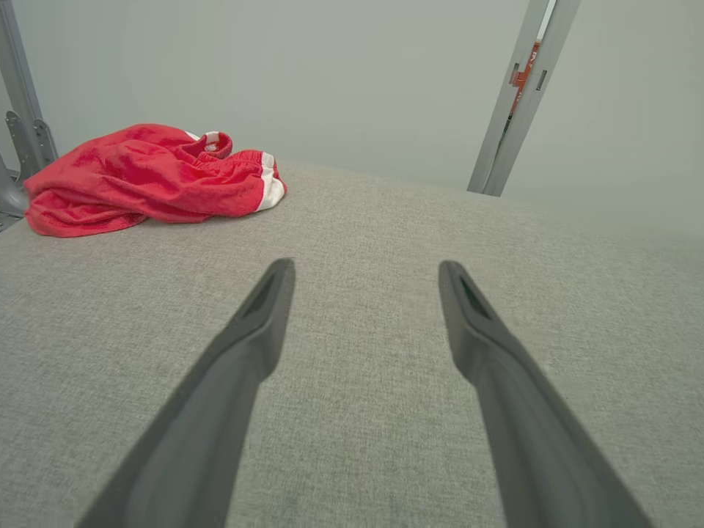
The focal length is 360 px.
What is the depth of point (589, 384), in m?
0.221
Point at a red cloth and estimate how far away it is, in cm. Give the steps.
Pixel: (158, 173)
Edges: (27, 190), (274, 160)
Size in the image = √((274 − 27)² + (190 − 160)²) = 249 px
Actual size ≈ 22.5 cm
Distance = focal length × actual size / size in the image = 360 × 22.5 / 249 = 32.5 cm
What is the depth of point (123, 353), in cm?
20.1
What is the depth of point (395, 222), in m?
0.348
